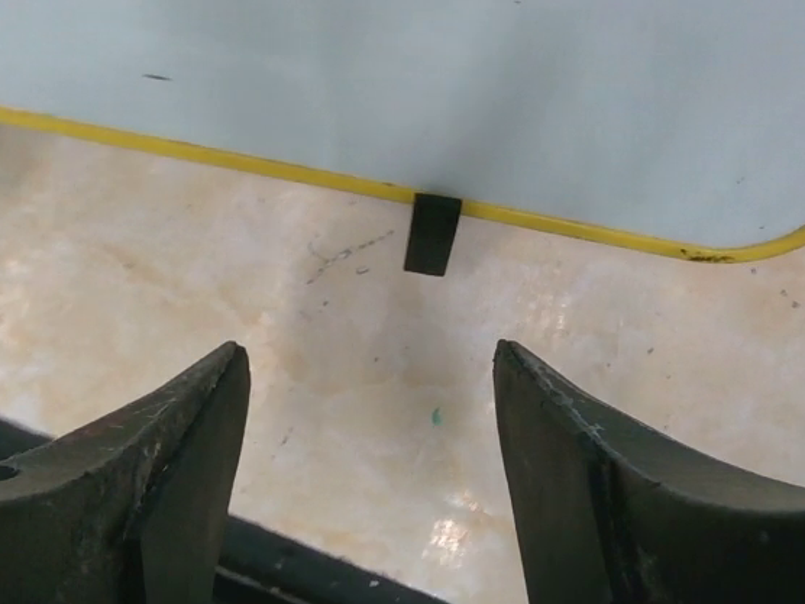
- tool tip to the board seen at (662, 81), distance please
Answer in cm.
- 8.8 centimetres
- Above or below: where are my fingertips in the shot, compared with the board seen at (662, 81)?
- below
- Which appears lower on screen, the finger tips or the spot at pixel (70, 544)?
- the spot at pixel (70, 544)
